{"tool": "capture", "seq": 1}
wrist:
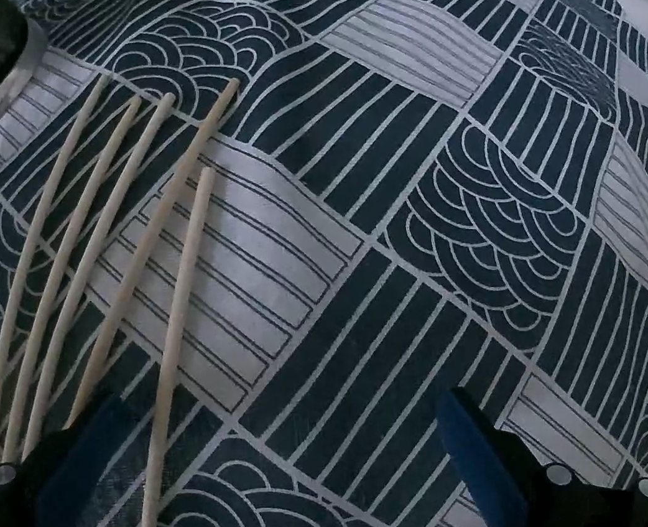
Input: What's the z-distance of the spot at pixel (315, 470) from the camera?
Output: 0.105 m.
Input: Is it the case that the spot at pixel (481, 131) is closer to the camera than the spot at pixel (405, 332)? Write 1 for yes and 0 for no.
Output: 0
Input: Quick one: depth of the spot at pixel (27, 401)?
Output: 0.099 m.
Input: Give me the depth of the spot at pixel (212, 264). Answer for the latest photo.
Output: 0.121 m.
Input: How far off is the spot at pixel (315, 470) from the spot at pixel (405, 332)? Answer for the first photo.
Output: 0.052 m.
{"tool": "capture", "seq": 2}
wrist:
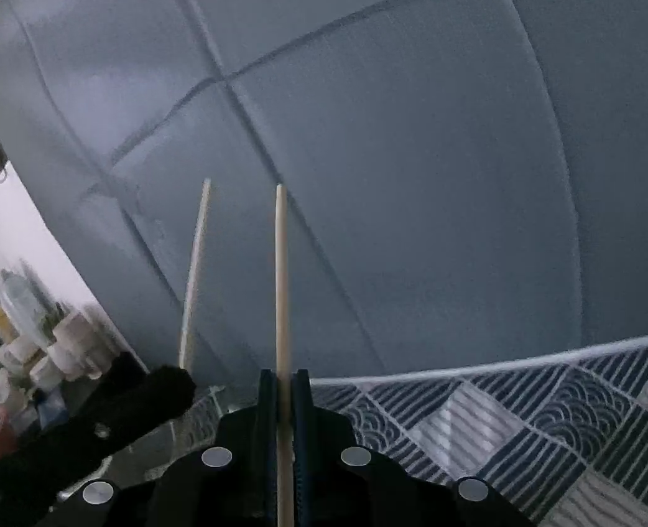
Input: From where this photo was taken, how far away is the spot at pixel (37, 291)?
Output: 0.562 m.
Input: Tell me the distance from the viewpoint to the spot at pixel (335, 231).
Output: 0.305 m.
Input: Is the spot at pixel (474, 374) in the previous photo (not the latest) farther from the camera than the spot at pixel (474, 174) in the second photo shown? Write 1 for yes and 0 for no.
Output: 0
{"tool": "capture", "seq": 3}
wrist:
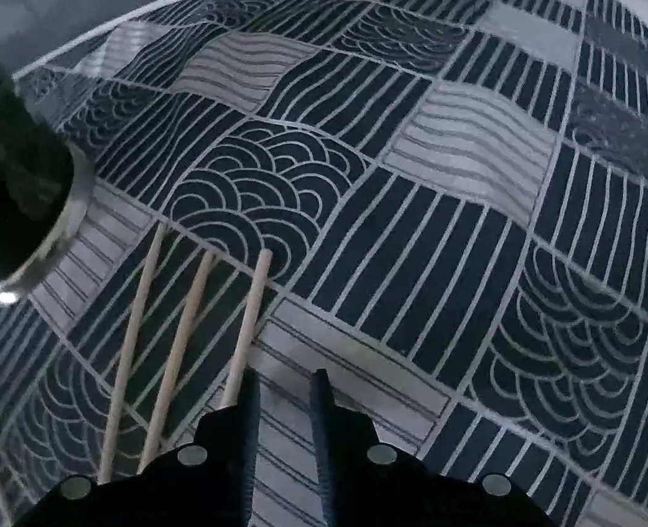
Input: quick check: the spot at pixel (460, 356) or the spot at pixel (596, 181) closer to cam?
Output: The spot at pixel (460, 356).
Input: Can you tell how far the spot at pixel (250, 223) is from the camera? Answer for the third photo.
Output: 0.161 m.
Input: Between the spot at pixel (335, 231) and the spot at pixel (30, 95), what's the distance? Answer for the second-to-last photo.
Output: 0.397 m.
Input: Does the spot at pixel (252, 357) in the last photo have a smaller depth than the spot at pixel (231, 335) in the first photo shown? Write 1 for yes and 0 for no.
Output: 0
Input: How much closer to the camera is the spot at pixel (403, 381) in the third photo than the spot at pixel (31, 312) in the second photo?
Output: 0.413 m.
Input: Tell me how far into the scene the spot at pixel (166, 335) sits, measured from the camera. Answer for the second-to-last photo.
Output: 0.473 m.
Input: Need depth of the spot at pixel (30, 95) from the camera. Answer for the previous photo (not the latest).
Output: 0.326 m.
